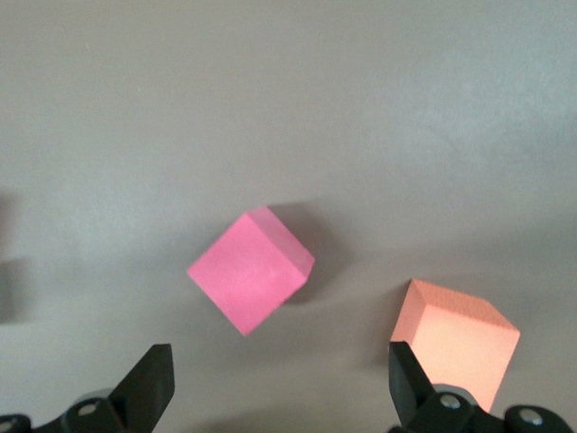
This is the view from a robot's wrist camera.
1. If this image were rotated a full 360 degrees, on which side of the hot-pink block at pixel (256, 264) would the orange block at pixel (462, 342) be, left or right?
right
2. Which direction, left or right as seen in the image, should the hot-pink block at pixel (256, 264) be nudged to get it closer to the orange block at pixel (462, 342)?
right
